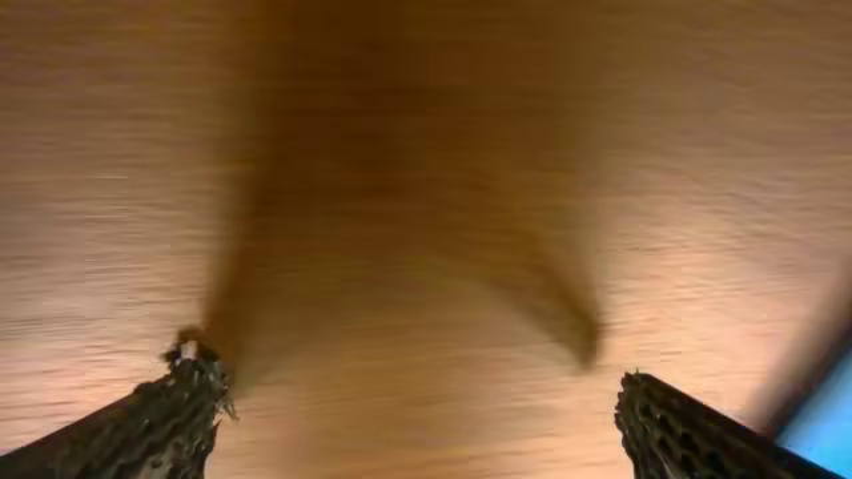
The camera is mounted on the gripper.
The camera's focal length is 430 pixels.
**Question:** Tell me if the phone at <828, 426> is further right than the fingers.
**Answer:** Yes

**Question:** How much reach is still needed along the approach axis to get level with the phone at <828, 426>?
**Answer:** The forward distance from the fingertips along the tool axis to the phone at <828, 426> is 0.5in.

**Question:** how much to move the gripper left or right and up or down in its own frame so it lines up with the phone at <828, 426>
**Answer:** The alignment correction needed for the phone at <828, 426> in the gripper frame is 4.3in right and 1.0in down.

